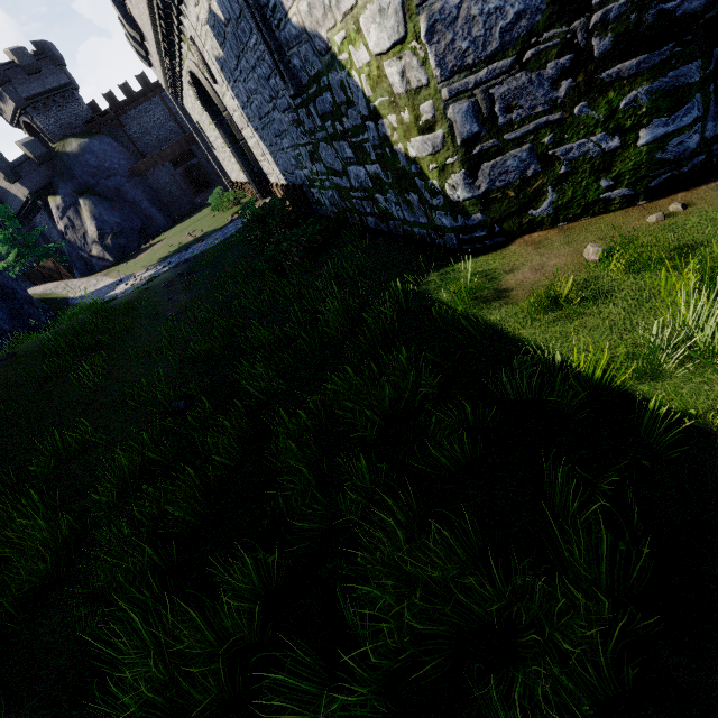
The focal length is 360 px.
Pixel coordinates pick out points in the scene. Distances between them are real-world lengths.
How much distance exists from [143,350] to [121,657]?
6.63m

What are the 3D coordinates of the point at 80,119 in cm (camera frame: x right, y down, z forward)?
(-2781, -2389, 3581)

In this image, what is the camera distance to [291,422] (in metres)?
5.04

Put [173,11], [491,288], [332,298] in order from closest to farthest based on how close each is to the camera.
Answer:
1. [491,288]
2. [332,298]
3. [173,11]

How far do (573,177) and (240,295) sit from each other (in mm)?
8278

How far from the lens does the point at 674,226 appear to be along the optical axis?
14.8ft

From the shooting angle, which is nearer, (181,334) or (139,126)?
(181,334)

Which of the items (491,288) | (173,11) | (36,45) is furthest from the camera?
(36,45)

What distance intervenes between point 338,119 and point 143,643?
878 cm

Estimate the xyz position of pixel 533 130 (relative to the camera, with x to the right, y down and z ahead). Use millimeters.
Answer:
(2375, -3108, 4887)

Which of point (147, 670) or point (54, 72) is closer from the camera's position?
point (147, 670)

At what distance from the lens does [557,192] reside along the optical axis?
5320 mm

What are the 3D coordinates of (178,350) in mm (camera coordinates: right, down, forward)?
(-4271, -200, 8516)

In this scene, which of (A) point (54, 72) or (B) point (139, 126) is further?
(B) point (139, 126)

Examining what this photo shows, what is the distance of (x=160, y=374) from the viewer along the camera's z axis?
6996mm

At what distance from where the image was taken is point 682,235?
432cm

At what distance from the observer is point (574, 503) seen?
2604 mm

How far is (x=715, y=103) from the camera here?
15.0 ft

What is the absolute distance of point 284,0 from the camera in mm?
6434

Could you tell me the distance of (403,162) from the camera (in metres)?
6.32

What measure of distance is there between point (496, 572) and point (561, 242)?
465 centimetres

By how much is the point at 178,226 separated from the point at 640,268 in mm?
35962

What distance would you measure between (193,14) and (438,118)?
469 inches
